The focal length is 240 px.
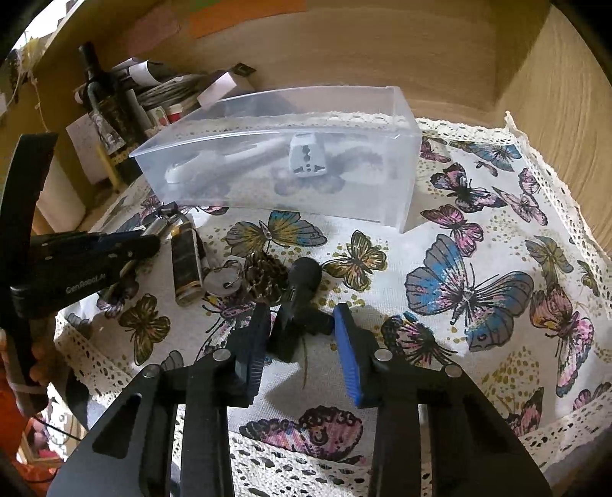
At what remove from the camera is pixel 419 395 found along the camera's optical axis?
0.060 metres

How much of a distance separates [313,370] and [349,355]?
0.036 metres

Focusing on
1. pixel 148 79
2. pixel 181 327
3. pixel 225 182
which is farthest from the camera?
pixel 148 79

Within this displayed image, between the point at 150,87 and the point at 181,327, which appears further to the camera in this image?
the point at 150,87

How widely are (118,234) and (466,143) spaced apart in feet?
1.393

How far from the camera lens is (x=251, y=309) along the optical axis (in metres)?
0.138

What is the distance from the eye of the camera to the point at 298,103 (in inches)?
10.41

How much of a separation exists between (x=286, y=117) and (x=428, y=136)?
0.204 metres

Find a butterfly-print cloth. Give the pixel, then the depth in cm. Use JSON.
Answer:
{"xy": [470, 290], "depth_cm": 12.2}

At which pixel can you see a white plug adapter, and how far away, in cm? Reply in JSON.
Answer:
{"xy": [306, 156], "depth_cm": 14.4}

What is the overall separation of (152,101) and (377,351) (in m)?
0.429

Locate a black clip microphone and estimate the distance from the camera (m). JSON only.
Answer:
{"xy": [298, 301], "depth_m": 0.123}

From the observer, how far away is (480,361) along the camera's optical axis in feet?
0.295

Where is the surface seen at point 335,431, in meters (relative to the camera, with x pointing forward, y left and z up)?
(0.087, -0.016, -0.082)

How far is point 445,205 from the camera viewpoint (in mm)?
175

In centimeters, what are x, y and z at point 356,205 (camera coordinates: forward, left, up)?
(16.4, -4.0, 3.5)

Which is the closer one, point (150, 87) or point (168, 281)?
point (168, 281)

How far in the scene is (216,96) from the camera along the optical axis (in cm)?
29.5

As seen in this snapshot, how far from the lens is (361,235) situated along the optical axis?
6.56 inches

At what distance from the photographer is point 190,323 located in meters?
0.137
